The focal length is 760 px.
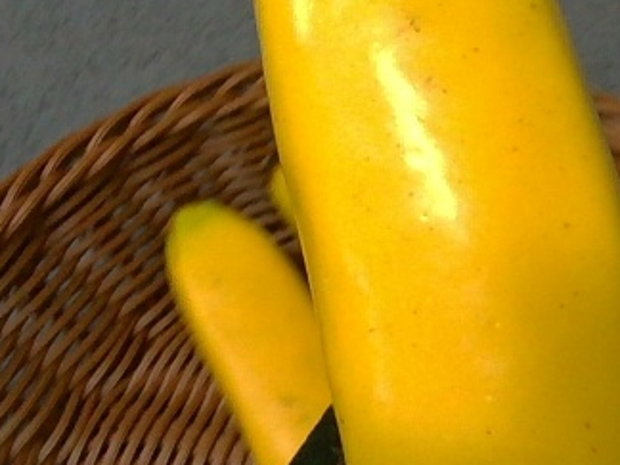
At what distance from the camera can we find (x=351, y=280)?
0.07 m

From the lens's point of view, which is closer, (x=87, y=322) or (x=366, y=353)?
(x=366, y=353)

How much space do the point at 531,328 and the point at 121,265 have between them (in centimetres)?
18.8

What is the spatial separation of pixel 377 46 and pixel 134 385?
0.18m

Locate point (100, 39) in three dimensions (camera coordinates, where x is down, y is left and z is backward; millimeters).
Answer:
(-83, 89, -341)

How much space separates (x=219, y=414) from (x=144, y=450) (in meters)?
0.02

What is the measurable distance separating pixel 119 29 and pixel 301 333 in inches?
8.23

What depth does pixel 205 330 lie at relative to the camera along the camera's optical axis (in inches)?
7.59

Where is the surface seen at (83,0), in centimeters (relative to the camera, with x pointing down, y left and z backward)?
(-10.4, 10.0, -35.7)

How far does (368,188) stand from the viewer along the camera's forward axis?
74 millimetres

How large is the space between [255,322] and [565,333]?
12.7cm

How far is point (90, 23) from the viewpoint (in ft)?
1.14

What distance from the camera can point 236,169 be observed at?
242 mm

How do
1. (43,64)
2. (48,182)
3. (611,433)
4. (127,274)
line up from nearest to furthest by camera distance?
(611,433) < (48,182) < (127,274) < (43,64)

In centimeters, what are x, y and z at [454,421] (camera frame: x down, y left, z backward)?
(1.7, -1.3, -6.7)

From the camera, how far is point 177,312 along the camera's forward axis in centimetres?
24.8

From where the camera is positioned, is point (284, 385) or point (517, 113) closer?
point (517, 113)

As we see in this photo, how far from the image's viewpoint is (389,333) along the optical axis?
71mm

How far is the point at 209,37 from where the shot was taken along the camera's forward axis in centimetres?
33.8

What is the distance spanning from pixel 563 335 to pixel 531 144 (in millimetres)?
19

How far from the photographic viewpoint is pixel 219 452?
224 mm

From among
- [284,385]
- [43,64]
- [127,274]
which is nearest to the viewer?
[284,385]

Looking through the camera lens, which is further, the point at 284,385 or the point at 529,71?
the point at 284,385
